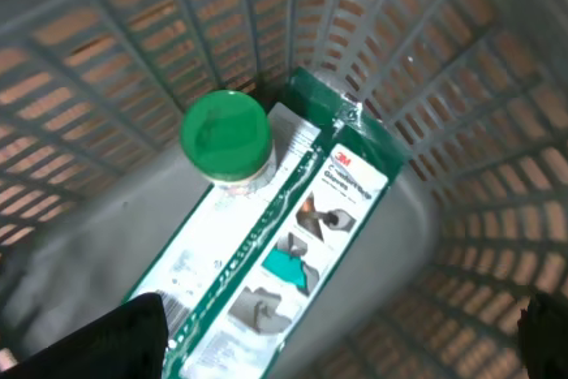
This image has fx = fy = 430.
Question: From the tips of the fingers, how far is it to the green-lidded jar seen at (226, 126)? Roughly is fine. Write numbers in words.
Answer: twenty-four centimetres

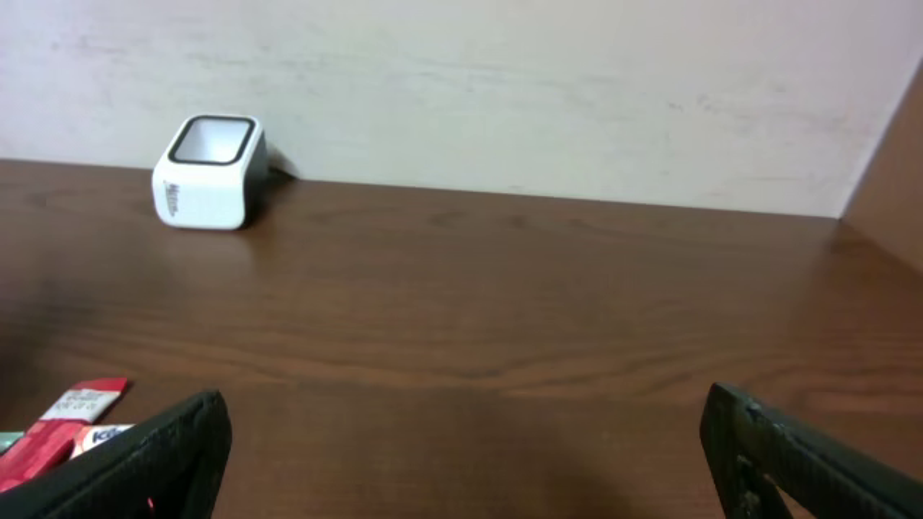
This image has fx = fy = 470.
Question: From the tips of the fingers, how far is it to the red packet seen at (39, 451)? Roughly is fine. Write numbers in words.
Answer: twenty-eight centimetres

